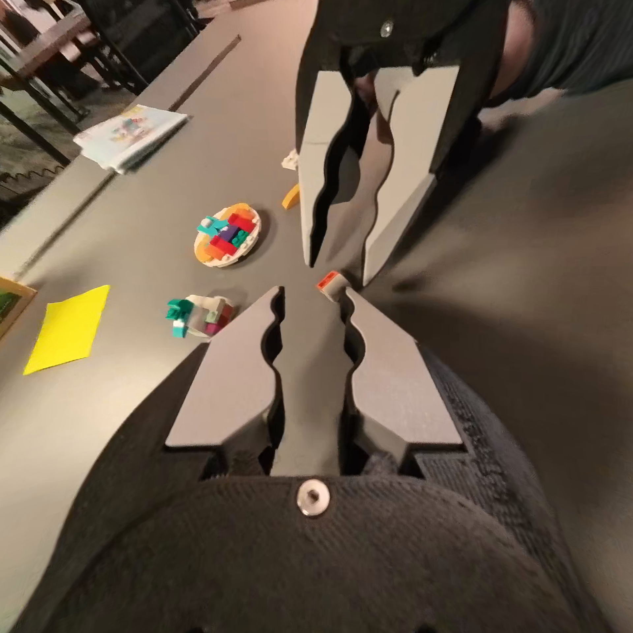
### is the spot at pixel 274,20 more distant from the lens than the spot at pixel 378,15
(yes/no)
Yes

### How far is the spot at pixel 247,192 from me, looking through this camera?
26.2 cm

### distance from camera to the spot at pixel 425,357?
8.9 cm

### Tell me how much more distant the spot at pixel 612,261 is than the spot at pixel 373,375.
5.4 cm

